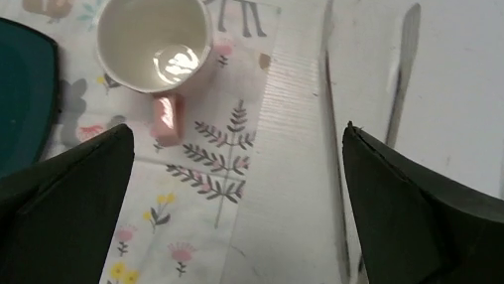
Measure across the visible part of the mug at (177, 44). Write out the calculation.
Physical size: about 7.4 cm
Edge pixels: (124, 85), (210, 20)
Size in pixels = sqrt((210 - 124)^2 + (85 - 20)^2) = 108 px
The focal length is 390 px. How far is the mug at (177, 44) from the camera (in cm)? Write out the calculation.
Distance = focal length * physical size / size in pixels = 390 * 7.4 / 108 = 26.7 cm
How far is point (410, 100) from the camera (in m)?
0.381
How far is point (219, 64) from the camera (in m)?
0.380
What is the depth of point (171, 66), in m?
0.285
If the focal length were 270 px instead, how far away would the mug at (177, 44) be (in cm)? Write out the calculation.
Distance = focal length * physical size / size in pixels = 270 * 7.4 / 108 = 18.5 cm
